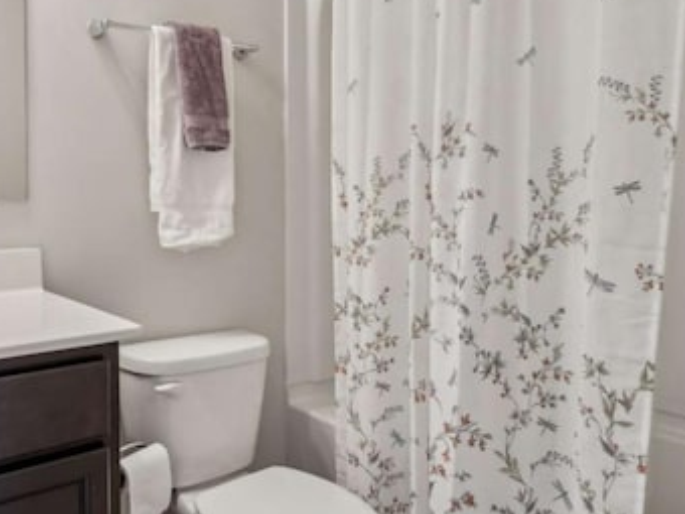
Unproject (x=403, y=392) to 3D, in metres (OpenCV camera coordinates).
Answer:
(0.14, 0.34, 1.57)

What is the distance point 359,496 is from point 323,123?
1116 millimetres

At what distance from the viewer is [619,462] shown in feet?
3.63

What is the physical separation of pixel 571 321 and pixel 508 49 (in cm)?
55

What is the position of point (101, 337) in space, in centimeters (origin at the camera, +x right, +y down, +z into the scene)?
(-43, 14, 99)

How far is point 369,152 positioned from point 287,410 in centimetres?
93

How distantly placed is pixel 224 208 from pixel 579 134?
3.03 ft

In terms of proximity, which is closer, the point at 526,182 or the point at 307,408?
the point at 526,182

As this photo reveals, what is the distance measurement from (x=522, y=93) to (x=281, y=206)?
36.2 inches

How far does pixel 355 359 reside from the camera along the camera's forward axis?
5.25 ft

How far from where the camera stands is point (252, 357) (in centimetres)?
159

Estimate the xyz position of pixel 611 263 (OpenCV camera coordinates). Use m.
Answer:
(0.45, 0.00, 1.09)

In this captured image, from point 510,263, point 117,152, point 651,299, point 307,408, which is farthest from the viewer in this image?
point 307,408

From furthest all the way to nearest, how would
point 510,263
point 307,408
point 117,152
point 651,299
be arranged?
point 307,408, point 117,152, point 510,263, point 651,299

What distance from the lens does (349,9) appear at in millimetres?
1532

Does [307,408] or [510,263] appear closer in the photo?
[510,263]

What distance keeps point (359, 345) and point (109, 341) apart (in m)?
0.73

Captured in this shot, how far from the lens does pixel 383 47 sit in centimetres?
146

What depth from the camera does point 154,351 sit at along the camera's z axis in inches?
58.0

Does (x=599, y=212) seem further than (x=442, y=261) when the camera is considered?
No

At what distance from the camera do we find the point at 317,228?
1972 mm

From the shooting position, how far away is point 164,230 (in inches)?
61.0

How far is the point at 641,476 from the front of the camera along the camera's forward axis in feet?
3.60
